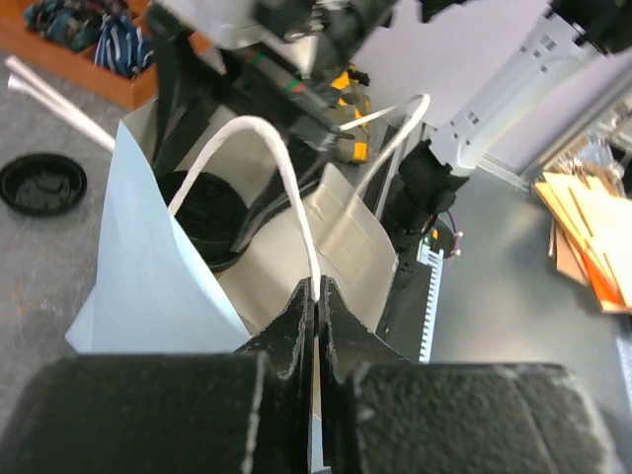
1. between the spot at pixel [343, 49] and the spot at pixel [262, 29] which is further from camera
the spot at pixel [343, 49]
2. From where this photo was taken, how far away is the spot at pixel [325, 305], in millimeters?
114 millimetres
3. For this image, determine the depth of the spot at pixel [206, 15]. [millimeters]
142 millimetres
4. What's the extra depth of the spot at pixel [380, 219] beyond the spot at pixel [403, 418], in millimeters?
593 millimetres
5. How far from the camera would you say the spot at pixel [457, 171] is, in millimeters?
505 millimetres
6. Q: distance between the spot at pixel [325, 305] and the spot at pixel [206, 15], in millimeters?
115 millimetres
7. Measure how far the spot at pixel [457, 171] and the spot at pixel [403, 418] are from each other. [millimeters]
514 millimetres
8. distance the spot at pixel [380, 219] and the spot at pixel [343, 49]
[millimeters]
408 millimetres
